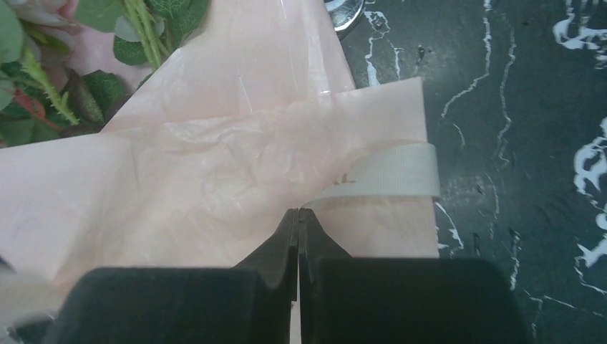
**Hey, which is nearer the camera, the point at x=163, y=277 or the point at x=151, y=60?**
point at x=163, y=277

**Hey, which is nearer the camera, the point at x=426, y=209 or the point at x=485, y=232?**
point at x=426, y=209

**From the camera, how far is the point at x=103, y=194? In millimeters, please. Just the number.**
182

**Please tell me the depth of the point at x=572, y=228 as seen from the camera. In millimeters, please. Just the number.**
178

**Work out how far the point at x=66, y=177 is from the camera's viewpoint. In millimeters, please. Just the number.**
179

